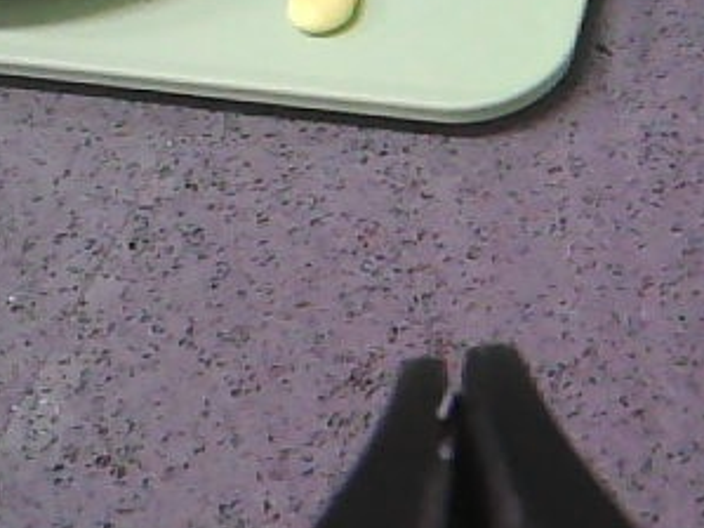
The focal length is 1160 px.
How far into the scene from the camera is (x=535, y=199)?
1.046 feet

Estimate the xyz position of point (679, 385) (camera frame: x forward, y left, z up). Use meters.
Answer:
(0.277, -0.078, -0.029)

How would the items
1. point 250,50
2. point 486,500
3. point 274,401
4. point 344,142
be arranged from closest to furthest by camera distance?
point 486,500
point 274,401
point 344,142
point 250,50

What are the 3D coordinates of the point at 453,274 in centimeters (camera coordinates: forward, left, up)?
(30.8, -2.7, -0.3)

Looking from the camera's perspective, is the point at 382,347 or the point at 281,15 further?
the point at 281,15

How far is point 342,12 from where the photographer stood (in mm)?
371

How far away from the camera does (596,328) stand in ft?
0.95

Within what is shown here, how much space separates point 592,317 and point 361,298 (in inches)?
2.38

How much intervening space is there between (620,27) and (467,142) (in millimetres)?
67

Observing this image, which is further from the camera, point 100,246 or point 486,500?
point 100,246

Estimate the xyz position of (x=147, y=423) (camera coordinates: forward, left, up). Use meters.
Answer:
(0.297, 0.050, -0.038)

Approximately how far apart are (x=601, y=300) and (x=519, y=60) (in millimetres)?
90

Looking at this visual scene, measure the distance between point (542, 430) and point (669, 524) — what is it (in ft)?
0.58

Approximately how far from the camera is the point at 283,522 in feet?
0.90

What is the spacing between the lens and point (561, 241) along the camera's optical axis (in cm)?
30.9

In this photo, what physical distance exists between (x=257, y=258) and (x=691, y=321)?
117 millimetres

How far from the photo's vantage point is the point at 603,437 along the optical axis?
0.896 ft

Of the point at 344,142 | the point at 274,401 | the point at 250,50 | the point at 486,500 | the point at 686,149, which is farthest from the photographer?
the point at 250,50

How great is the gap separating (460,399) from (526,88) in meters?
0.23

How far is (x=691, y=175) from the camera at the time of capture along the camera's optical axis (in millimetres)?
315

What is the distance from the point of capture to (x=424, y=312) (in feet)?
0.99

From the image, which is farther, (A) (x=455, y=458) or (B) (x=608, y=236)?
(B) (x=608, y=236)

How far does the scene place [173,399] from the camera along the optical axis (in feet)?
0.98
